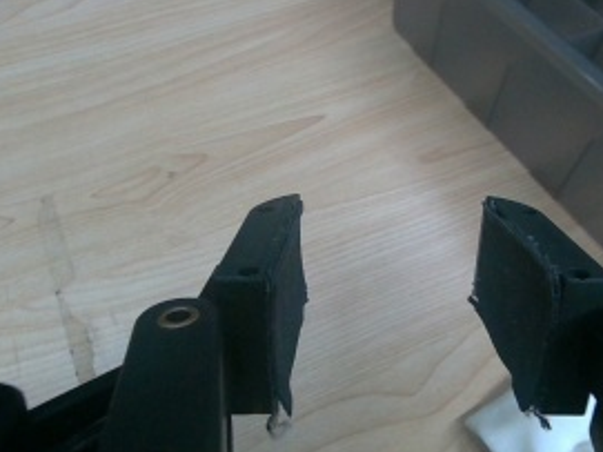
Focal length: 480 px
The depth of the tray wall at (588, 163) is 21.6 cm.
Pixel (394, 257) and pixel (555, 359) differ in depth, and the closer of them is pixel (555, 359).
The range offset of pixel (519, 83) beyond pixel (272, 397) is 15.6 cm.
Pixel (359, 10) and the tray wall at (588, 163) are 20.4 cm apart.
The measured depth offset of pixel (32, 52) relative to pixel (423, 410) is 12.4 cm.
